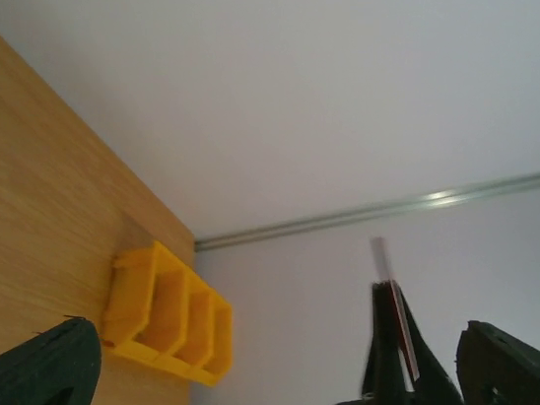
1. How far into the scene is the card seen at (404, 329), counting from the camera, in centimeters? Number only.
17.6
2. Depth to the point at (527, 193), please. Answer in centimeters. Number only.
86.0
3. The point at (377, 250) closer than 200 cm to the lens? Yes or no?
Yes
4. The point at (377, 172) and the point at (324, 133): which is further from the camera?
point at (377, 172)
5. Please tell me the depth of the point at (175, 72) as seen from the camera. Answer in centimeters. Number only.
57.9
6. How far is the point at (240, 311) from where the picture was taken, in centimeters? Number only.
91.9
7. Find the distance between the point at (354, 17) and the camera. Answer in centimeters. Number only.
51.7
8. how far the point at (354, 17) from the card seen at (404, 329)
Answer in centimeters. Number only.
46.2
